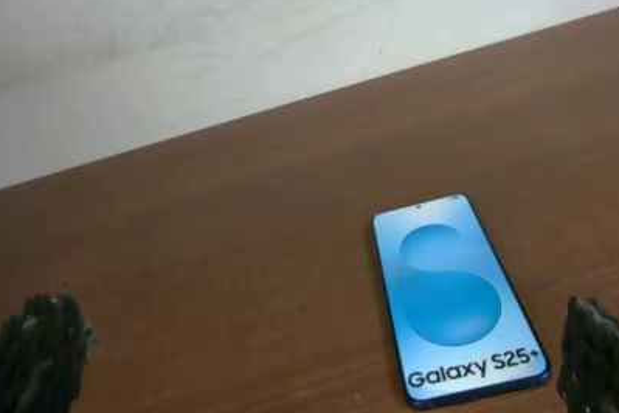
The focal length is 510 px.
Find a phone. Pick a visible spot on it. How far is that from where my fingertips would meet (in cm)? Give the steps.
Where the fingertips would meet: pixel (328, 327), depth ≈ 9.5 cm
Phone: pixel (472, 354), depth ≈ 26.7 cm
Forward = object depth − fingertip depth = 26.7 − 9.5 = 17.2 cm
Right of the fingertips ≈ 7.5 cm
Down from the fingertips ≈ 7.6 cm
Straight-line distance = √(forward² + right² + down²) = √(17.2² + 7.5² + 7.6²) = 20.2 cm
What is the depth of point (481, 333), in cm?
27.8
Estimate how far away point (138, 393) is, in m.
0.307
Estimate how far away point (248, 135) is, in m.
0.584
